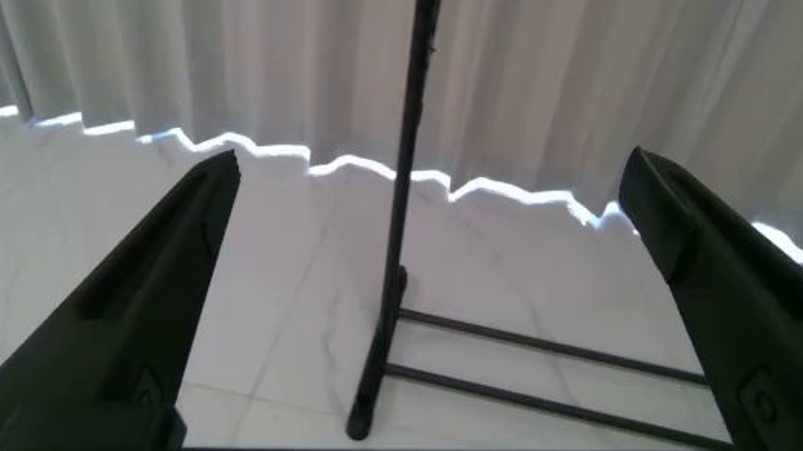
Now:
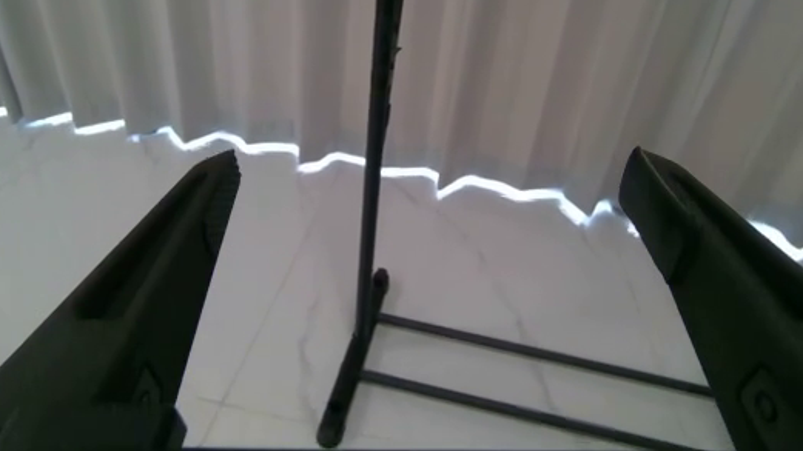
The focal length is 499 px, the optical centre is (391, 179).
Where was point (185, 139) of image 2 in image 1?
[195, 140]
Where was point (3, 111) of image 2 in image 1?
[14, 110]
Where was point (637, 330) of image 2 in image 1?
[650, 326]
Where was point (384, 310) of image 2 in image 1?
[404, 306]
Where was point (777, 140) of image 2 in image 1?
[779, 144]
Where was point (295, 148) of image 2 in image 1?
[305, 150]
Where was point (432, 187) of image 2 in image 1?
[444, 189]
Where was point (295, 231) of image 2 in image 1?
[311, 230]
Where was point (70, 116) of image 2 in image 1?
[79, 116]
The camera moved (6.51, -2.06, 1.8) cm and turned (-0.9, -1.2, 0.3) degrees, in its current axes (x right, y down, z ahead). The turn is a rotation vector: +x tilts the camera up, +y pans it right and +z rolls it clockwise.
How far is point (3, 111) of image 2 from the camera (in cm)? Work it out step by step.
Same point in image 1: (14, 110)
Lens distortion: small
With the camera's turn undone = (14, 110) rotated by (0.9, 1.2, -0.3) degrees = (29, 105)
Shift in x = 29 − 3 = 26 px
Pixels from centre = 29 − 391 = -362 px
Depth = (focal length × move right − pixels from centre × move ahead) ÷ shift = (499 × 6.51 − (-362) × 1.8) ÷ 26 = (3248.49 − (-651.6)) ÷ 26 = 3900.09 ÷ 26 = 150.0 cm
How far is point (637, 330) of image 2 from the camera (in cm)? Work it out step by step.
Same point in image 1: (650, 326)
Lens distortion: small
With the camera's turn undone = (650, 326) rotated by (0.9, 1.2, -0.3) degrees = (663, 318)
Shift in x = 663 − 637 = 26 px
Pixels from centre = 663 − 391 = 272 px
Depth = (focal length × move right − pixels from centre × move ahead) ÷ shift = (499 × 6.51 − 272 × 1.8) ÷ 26 = (3248.49 − 489.6) ÷ 26 = 2758.89 ÷ 26 = 106.1 cm
